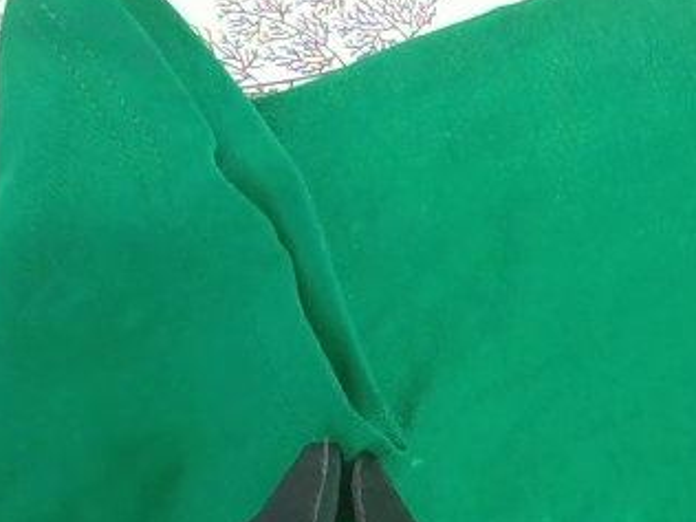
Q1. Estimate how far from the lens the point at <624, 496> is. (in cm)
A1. The point at <624, 496> sits about 23.3 cm away.

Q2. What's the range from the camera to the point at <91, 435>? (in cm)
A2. Maybe 20.7 cm.

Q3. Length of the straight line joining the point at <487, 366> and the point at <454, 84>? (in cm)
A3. It comes to 7.4 cm.

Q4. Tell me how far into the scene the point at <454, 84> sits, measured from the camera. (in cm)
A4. Its depth is about 22.8 cm.

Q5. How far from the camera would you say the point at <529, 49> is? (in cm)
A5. About 23.1 cm.

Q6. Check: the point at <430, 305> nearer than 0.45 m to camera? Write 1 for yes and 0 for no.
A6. 1

